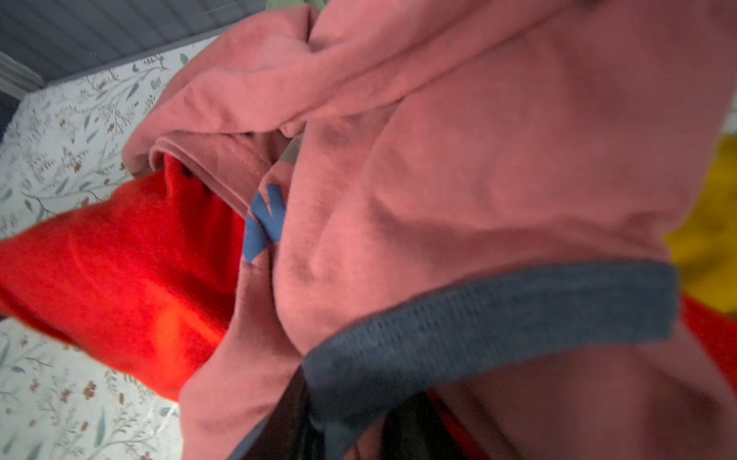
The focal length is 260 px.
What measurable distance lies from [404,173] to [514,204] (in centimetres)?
3.2

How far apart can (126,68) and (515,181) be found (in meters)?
0.594

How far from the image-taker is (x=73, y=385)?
272mm

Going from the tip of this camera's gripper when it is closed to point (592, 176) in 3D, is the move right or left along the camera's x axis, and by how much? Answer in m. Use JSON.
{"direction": "right", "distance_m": 0.063}

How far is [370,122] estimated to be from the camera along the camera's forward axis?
0.308 ft

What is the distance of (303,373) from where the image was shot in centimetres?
7.4

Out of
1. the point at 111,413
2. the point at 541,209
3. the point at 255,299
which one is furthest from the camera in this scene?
the point at 111,413

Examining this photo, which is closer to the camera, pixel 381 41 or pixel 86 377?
pixel 381 41

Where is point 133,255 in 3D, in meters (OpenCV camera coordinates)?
(-0.072, 0.010, 0.084)

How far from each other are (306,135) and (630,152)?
0.323ft

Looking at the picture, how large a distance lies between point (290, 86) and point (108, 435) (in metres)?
0.345

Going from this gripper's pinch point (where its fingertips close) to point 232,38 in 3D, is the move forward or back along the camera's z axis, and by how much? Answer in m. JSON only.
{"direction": "forward", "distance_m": 0.045}

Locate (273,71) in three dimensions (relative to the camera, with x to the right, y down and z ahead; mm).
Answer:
(-31, -54, 98)

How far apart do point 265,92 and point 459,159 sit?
0.078 metres

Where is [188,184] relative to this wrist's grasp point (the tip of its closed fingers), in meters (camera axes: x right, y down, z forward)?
(-0.071, -0.067, 0.018)

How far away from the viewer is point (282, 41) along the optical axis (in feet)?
0.361

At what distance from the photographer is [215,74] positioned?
115mm

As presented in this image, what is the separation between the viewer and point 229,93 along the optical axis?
0.367 ft

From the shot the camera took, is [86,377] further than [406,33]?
Yes

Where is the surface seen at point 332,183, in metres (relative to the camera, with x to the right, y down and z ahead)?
(-0.008, -0.013, 0.090)

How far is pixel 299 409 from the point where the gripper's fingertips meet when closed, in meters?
0.032

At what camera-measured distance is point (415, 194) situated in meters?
0.079

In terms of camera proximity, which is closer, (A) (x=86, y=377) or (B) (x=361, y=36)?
(B) (x=361, y=36)

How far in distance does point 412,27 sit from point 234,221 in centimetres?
9.8

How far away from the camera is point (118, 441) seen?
0.775 ft

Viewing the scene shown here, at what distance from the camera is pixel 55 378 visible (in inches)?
11.14

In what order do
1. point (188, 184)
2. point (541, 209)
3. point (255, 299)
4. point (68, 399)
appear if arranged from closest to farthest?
point (541, 209)
point (255, 299)
point (188, 184)
point (68, 399)
